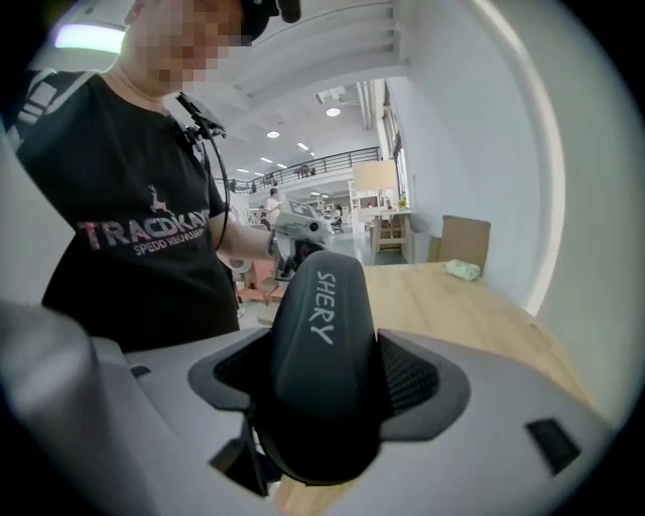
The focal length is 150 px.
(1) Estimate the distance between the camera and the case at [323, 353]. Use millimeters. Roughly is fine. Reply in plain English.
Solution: 82 mm, roughly.
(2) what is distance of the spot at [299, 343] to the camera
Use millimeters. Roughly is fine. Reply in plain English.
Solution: The depth is 85 mm.
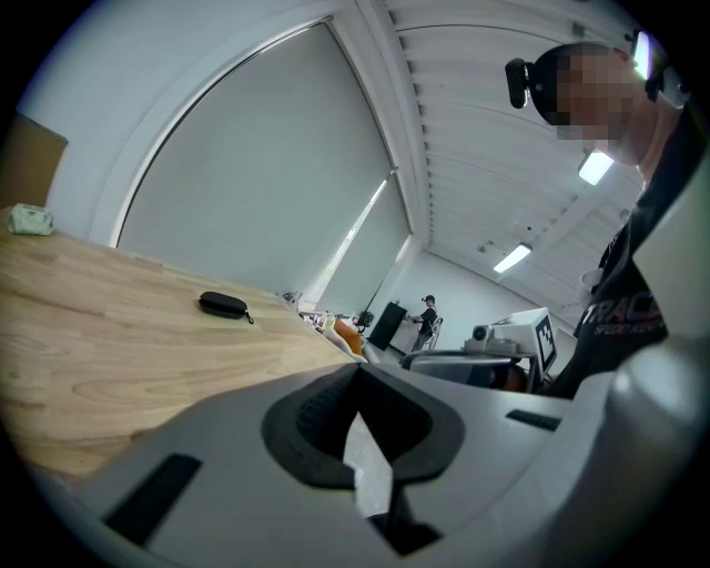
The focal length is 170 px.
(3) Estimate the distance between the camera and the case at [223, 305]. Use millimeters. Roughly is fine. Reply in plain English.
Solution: 432 mm, roughly.
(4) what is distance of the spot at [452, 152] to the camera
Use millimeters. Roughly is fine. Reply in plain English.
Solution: The depth is 1520 mm.
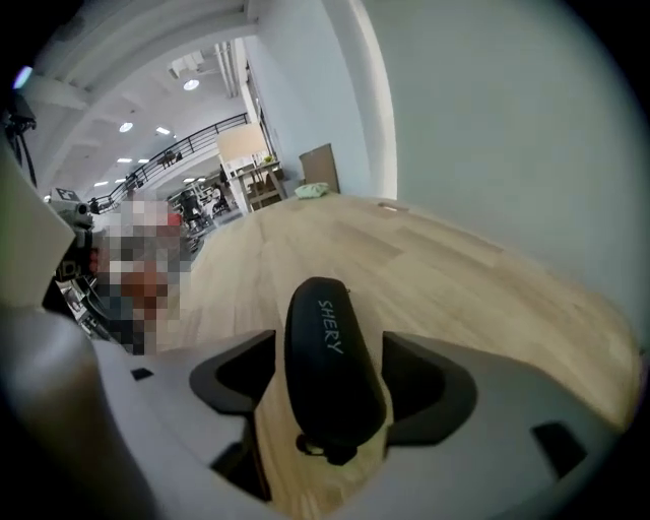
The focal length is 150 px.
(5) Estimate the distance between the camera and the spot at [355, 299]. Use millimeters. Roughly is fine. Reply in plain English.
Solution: 202 mm, roughly.
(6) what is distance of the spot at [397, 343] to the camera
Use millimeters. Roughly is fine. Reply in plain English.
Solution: The depth is 81 mm.
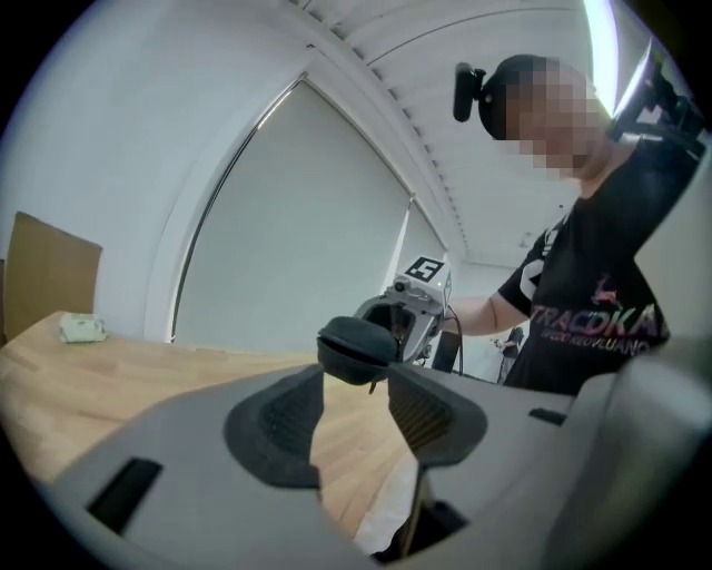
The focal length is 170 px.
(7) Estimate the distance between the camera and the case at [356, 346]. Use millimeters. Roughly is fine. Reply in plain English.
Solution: 142 mm, roughly.
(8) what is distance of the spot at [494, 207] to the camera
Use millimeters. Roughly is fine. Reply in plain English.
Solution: The depth is 1984 mm.
